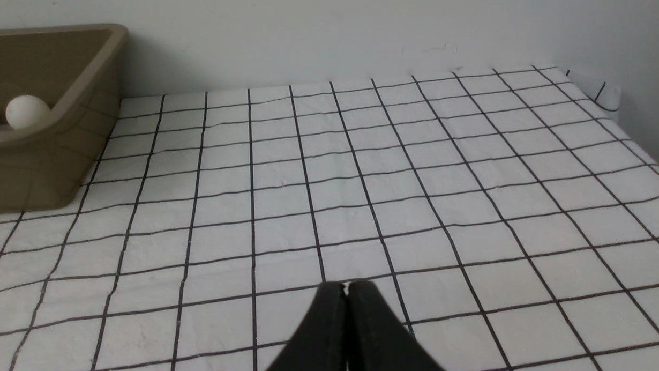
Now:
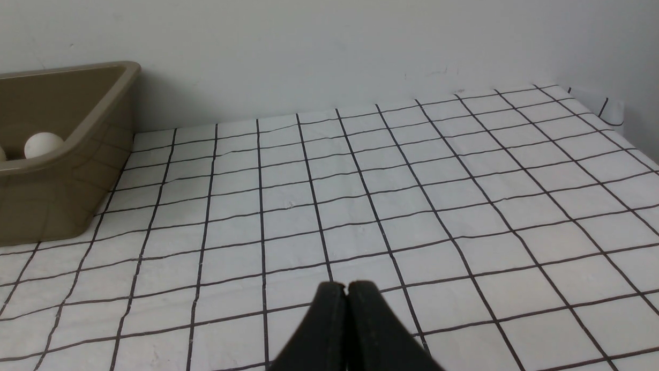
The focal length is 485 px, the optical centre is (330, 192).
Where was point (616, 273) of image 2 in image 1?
[604, 269]
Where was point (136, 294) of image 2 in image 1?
[123, 271]
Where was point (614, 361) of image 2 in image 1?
[596, 358]
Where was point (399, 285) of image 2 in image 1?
[389, 272]
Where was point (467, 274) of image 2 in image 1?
[457, 264]
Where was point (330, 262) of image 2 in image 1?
[320, 246]
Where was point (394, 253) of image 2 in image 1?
[385, 239]
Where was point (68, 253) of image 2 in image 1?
[53, 225]
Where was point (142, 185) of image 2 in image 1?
[129, 155]
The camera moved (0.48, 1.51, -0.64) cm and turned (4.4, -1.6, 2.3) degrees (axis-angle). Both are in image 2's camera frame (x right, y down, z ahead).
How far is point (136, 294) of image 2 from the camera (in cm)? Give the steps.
Same point in image 1: (123, 271)
Lens distortion: small
Without the rotation = (123, 271) rotated by (-4.4, 1.6, -2.3) degrees = (140, 317)
Disparity in y = 317 - 294 = 23 px
Pixels from centre = 317 - 192 = 125 px
Depth = (focal length * move down - pixels from centre * move ahead) / disparity = (485 * 1.51 - 125 * (-0.64)) / 23 = (732.35 - (-80)) / 23 = 812.35 / 23 = 35.3 cm
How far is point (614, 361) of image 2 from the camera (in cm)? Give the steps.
Same point in image 1: (596, 358)
Lens distortion: small
Without the rotation = (596, 358) rotated by (-4.4, 1.6, -2.3) degrees = (630, 392)
Disparity in y = 392 - 361 = 31 px
Pixels from centre = 392 - 192 = 200 px
Depth = (focal length * move down - pixels from centre * move ahead) / disparity = (485 * 1.51 - 200 * (-0.64)) / 31 = (732.35 - (-128)) / 31 = 860.35 / 31 = 27.8 cm
